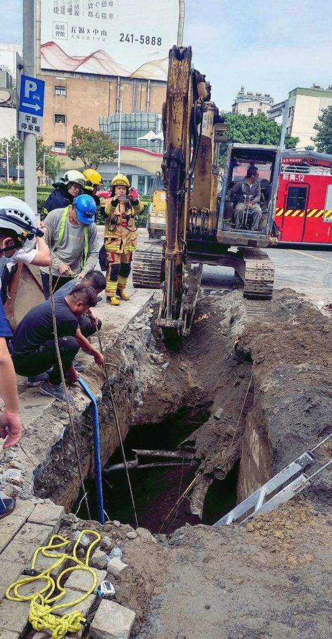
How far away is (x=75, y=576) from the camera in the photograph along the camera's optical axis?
2.68 meters

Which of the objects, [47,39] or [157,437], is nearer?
[157,437]

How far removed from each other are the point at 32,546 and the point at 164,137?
184 inches

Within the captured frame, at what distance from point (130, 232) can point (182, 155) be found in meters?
1.95

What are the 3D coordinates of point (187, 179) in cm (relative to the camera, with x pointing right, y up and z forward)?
(27, 173, 624)

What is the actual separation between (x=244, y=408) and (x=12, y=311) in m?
3.03

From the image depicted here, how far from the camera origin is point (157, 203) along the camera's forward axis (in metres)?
12.8

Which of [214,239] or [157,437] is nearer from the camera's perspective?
[157,437]

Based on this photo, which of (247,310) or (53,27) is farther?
(53,27)

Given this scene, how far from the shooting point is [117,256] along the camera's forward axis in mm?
7609

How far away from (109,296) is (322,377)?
3769 millimetres

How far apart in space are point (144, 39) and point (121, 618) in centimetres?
5049

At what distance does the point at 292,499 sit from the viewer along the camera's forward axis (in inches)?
142

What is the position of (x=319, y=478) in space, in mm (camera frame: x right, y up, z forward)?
(1114, -1157, 3689)

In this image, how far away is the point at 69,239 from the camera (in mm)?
5688

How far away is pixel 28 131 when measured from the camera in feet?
22.8

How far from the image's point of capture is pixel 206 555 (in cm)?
312

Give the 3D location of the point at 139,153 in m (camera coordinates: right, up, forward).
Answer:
(-2.49, 15.42, 46.94)

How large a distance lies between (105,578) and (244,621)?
764 millimetres

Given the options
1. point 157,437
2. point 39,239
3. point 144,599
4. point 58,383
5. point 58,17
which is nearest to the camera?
point 144,599

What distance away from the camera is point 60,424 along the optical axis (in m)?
4.30

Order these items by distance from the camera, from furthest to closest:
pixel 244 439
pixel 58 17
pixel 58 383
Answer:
pixel 58 17, pixel 244 439, pixel 58 383

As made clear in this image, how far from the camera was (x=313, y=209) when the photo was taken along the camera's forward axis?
768 inches
